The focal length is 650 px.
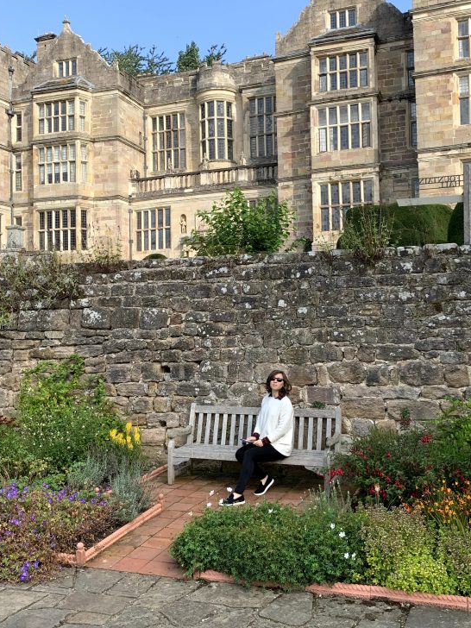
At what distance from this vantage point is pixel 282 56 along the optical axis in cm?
2488

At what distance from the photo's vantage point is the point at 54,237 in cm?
2807

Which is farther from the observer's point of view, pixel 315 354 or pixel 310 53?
pixel 310 53

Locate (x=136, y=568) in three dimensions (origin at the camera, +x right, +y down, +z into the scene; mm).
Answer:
(-772, 1984, 5111)

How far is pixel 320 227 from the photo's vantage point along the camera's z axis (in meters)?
23.5

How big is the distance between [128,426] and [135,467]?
979mm

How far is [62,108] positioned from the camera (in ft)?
91.7

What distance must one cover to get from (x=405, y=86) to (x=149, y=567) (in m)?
21.8

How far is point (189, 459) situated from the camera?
7.98 meters

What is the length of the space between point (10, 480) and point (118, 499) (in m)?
1.05

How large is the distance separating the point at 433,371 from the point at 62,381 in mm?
4687

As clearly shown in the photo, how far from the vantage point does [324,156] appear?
919 inches

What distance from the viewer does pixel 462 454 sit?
5.77 meters

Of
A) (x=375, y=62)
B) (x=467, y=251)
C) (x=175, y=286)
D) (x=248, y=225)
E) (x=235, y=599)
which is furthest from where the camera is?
(x=375, y=62)

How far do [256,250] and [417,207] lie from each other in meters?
4.43

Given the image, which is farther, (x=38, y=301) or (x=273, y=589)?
(x=38, y=301)

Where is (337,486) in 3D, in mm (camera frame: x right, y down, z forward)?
(938, 1584, 5973)

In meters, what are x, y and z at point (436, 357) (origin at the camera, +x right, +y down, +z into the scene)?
(2.21, 0.48, 7.14)

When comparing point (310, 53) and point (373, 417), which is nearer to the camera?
point (373, 417)

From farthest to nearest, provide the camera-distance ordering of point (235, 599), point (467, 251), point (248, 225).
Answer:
point (248, 225)
point (467, 251)
point (235, 599)

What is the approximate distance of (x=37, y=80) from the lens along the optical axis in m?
29.1

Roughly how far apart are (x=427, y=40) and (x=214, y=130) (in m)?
9.58

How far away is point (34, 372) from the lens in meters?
8.66
